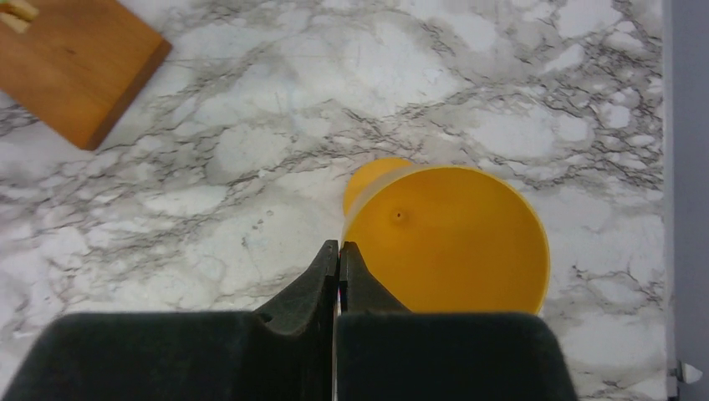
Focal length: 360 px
the depth at pixel 60,114?
1: 0.650 m 2: 0.303 m 3: 2.990 m 4: 1.394 m
2
What's the depth to pixel 218,36?
1: 0.172 m 2: 0.321 m
2
What is the direct line distance between pixel 463,84 and pixel 320,231?
1: 0.187 m 2: 0.066 m 3: 0.039 m 4: 0.111 m
1
Give me the depth of pixel 463,84.
1: 0.163 m 2: 0.328 m
2
I'd like the distance from the camera to pixel 544,210.
1: 0.338 m 2: 0.703 m
1
i need the depth for pixel 563,79
1: 0.155 m 2: 0.330 m 3: 0.700 m
2
